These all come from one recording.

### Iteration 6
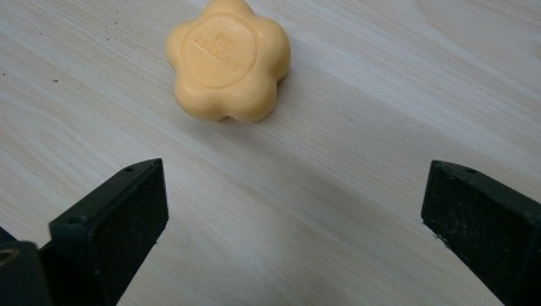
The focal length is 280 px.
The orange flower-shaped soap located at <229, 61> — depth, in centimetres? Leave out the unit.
13.2

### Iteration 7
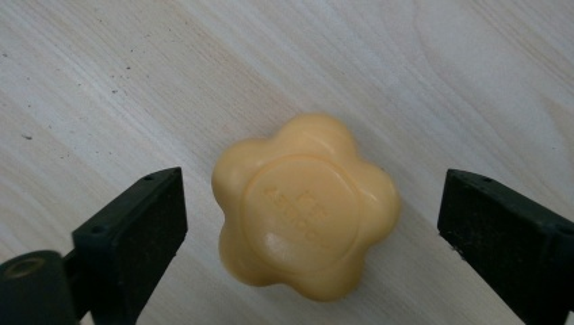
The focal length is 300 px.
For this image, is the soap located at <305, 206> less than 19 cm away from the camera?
Yep
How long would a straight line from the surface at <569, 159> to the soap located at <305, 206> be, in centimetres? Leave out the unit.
11.7

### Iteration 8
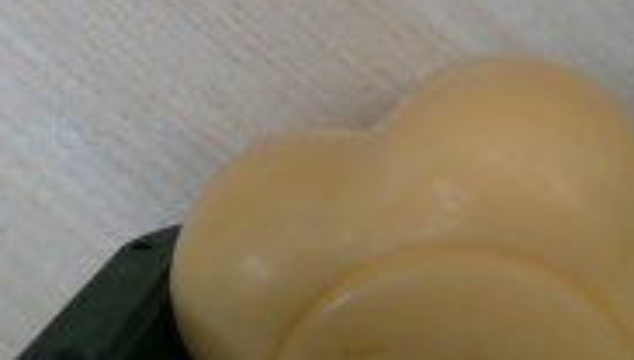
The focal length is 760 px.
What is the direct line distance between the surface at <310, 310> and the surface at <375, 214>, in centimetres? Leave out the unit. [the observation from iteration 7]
6.6

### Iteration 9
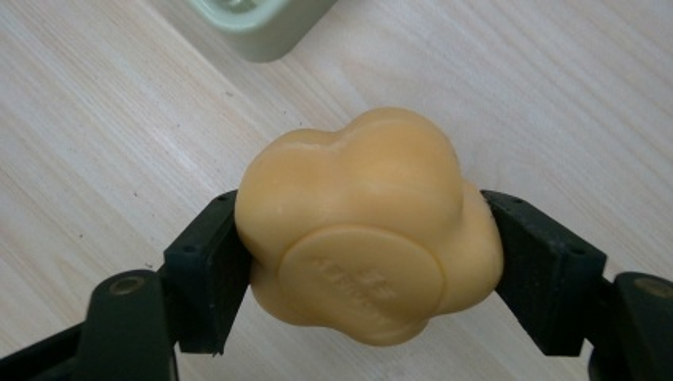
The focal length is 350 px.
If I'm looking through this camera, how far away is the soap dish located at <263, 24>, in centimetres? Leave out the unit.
13.8
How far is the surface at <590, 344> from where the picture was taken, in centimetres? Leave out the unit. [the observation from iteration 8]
6.2
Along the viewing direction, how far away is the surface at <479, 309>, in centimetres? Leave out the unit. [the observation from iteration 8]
6.2
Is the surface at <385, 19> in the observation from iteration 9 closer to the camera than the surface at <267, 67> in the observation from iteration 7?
Nope
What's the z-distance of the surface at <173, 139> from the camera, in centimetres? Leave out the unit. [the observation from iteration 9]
17.4
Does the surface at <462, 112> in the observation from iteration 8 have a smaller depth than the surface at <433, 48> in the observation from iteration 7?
Yep
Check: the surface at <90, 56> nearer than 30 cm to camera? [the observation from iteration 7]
Yep
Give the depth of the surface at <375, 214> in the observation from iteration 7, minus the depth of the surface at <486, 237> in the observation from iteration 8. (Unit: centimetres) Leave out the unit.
3.1
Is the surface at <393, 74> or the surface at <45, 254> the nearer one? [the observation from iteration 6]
surface at <45, 254>
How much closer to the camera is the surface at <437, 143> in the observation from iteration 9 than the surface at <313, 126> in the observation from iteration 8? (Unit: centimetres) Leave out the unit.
4.0
